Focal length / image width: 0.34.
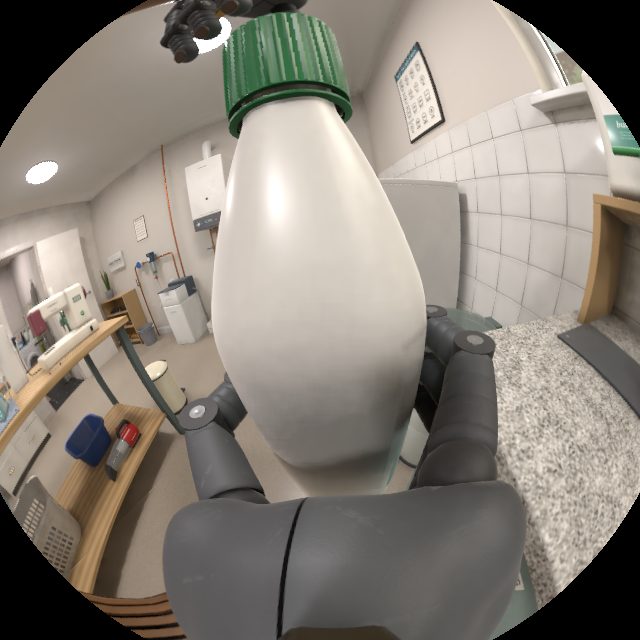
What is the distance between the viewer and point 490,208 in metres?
0.599

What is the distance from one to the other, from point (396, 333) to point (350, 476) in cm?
7.5

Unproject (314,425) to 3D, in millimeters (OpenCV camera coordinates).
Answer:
(-2, 32, 61)

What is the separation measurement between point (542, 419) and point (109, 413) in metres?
2.082

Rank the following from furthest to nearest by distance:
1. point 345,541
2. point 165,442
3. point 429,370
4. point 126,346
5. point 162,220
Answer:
point 162,220, point 165,442, point 126,346, point 429,370, point 345,541

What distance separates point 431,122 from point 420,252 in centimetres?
77.4

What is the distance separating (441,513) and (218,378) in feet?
6.361

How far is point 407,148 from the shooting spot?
1.110 metres

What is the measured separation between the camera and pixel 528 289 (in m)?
0.499

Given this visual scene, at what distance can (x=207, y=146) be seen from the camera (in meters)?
1.566

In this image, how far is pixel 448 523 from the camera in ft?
0.059

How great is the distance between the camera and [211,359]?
1.966 m

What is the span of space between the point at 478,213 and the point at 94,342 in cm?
176.4

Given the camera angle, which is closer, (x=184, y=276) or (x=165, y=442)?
(x=165, y=442)

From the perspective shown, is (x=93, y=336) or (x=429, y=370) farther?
(x=93, y=336)

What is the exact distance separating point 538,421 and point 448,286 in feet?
3.128

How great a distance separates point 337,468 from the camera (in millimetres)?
77

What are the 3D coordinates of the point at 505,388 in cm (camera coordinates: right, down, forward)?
(18.9, 7.0, 15.9)

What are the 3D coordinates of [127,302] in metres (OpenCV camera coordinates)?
(-2.736, -0.249, 2.262)

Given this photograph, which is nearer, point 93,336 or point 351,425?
point 351,425

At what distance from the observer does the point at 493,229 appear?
0.620m

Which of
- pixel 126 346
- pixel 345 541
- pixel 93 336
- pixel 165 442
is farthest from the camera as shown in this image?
pixel 165 442

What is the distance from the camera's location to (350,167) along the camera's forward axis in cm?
4.6
